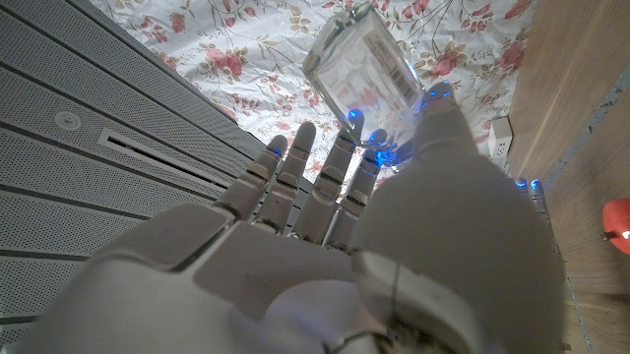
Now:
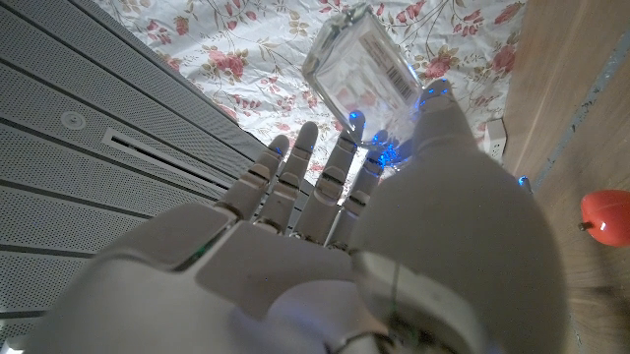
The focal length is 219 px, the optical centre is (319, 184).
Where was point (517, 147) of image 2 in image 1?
[524, 146]
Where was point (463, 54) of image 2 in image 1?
[470, 51]
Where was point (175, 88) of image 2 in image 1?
[174, 87]
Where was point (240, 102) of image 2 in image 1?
[239, 102]
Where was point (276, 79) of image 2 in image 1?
[276, 77]
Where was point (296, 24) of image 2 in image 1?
[297, 20]
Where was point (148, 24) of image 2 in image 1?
[142, 21]
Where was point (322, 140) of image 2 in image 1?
[323, 139]
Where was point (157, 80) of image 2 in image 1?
[153, 78]
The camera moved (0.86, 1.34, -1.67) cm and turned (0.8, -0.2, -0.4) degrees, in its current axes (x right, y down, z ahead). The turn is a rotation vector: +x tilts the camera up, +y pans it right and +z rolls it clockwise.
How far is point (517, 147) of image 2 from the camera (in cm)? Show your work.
Match in image 1: (524, 146)
Lens distortion: small
Corrected for the turn = (524, 146) rotated by (-0.8, 0.2, 0.4) degrees = (525, 150)
Shift in x = 525 - 517 = 8 px, too small to triangulate
Depth by eye ≈ 66.2 cm
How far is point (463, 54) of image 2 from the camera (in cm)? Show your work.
Match in image 1: (470, 51)
Lens distortion: small, but non-square pixels can throw off triangulation
Depth by eye ≈ 53.6 cm
